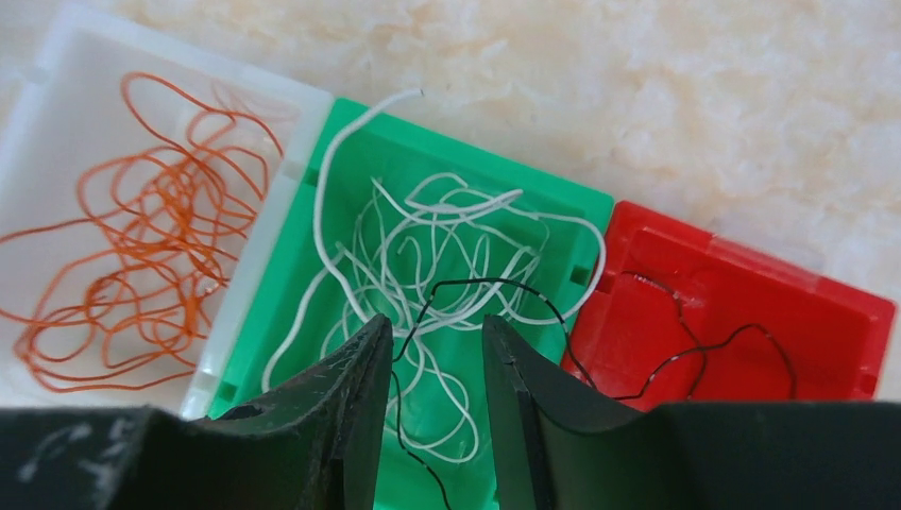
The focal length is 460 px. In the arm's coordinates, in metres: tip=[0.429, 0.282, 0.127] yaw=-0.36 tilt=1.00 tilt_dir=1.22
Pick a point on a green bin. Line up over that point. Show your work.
Green bin: pixel (510, 170)
Spot straight below the gripper: (441, 321)
Offset right in the image ≈ 0.027 m
Offset up in the image ≈ 0.061 m
Image right, in the arm's axes = (cos(yaw), sin(yaw)) = (cos(-0.36), sin(-0.36)) = (0.936, -0.352)
Image up, in the arm's axes = (-sin(yaw), cos(yaw)) = (0.352, 0.936)
Move = offset right × image right + offset up × image up = 0.027 × (0.936, -0.352) + 0.061 × (0.352, 0.936) = (0.047, 0.048) m
Goal = tip + move = (0.429, 0.282) + (0.047, 0.048) = (0.476, 0.330) m
Length of the move = √(0.047² + 0.048²) = 0.067 m
Lined up to begin with (within 0.02 m)? 0.067 ≥ 0.02, so no
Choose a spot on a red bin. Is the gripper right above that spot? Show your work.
Red bin: pixel (808, 308)
Spot straight below the gripper: (441, 321)
Offset right in the image ≈ 0.153 m
Offset up in the image ≈ 0.006 m
Image right, in the arm's axes = (cos(yaw), sin(yaw)) = (cos(-0.36), sin(-0.36)) = (0.936, -0.352)
Image up, in the arm's axes = (-sin(yaw), cos(yaw)) = (0.352, 0.936)
Move = offset right × image right + offset up × image up = 0.153 × (0.936, -0.352) + 0.006 × (0.352, 0.936) = (0.145, -0.048) m
Goal = tip + move = (0.429, 0.282) + (0.145, -0.048) = (0.574, 0.234) m
Length of the move = √(0.145² + (-0.048)²) = 0.153 m
Lined up (within 0.02 m)? 0.153 ≥ 0.02, so no
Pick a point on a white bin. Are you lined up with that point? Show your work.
White bin: pixel (64, 64)
Spot straight below the gripper: (441, 321)
Offset right in the image ≈ -0.158 m
Offset up in the image ≈ 0.105 m
Image right, in the arm's axes = (cos(yaw), sin(yaw)) = (cos(-0.36), sin(-0.36)) = (0.936, -0.352)
Image up, in the arm's axes = (-sin(yaw), cos(yaw)) = (0.352, 0.936)
Move = offset right × image right + offset up × image up = -0.158 × (0.936, -0.352) + 0.105 × (0.352, 0.936) = (-0.111, 0.154) m
Goal = tip + move = (0.429, 0.282) + (-0.111, 0.154) = (0.318, 0.436) m
Length of the move = √((-0.111)² + 0.154²) = 0.190 m
Lined up (within 0.02 m)? 0.190 ≥ 0.02, so no
